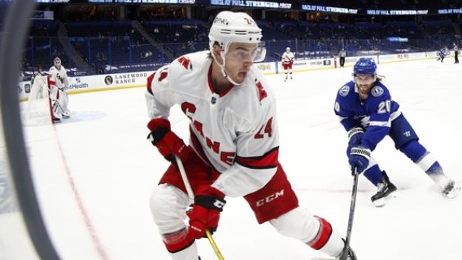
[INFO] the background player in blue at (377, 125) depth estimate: 4.15 m
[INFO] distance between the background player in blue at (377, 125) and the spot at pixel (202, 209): 2.13 m
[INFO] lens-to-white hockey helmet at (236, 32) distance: 2.45 m
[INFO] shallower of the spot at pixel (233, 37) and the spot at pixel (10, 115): the spot at pixel (10, 115)
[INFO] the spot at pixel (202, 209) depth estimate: 2.54 m
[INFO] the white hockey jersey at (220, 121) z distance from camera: 2.70 m
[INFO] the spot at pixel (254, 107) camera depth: 2.63 m
